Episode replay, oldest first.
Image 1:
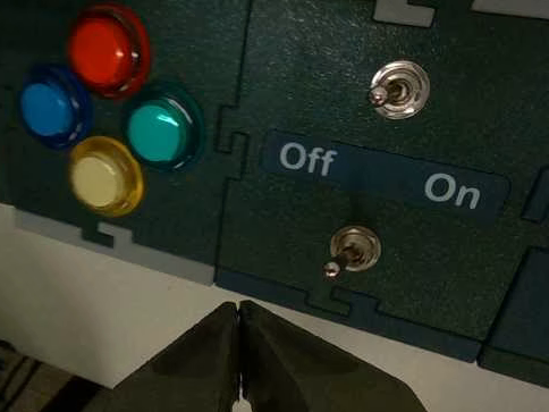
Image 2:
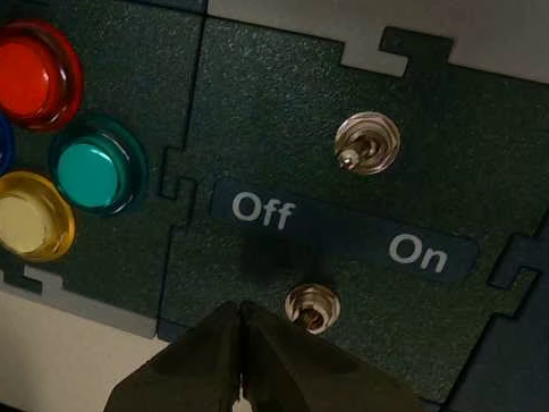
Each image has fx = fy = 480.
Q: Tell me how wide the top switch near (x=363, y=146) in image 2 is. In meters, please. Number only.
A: 0.017
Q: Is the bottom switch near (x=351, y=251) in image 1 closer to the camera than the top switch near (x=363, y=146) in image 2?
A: no
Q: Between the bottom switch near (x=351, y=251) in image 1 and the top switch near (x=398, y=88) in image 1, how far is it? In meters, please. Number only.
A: 0.055
